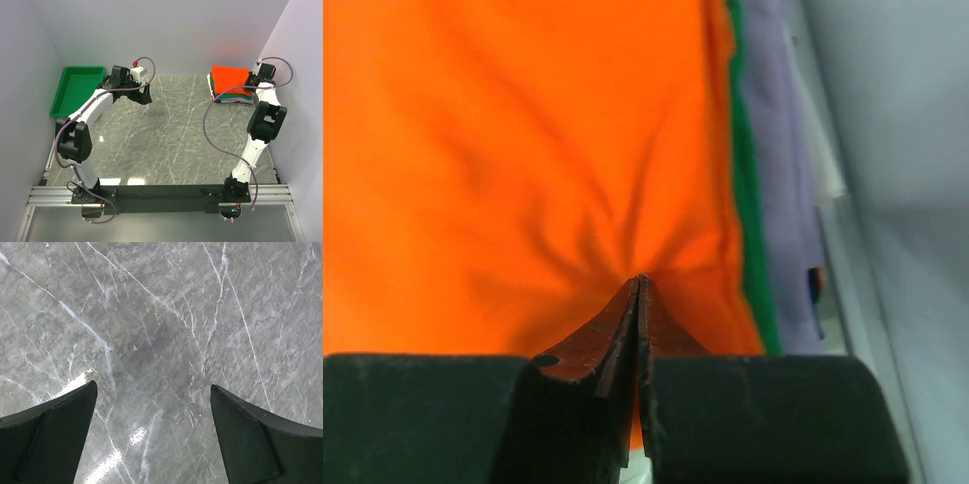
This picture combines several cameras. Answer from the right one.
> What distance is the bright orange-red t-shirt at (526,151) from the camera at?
It's roughly 6 in from the lens.
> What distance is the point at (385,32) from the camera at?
It's roughly 6 in from the lens.
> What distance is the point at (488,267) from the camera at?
It's roughly 6 in from the lens.
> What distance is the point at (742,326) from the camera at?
It's roughly 6 in from the lens.
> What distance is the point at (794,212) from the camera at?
It's roughly 7 in from the lens.
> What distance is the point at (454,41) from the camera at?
It's roughly 6 in from the lens.
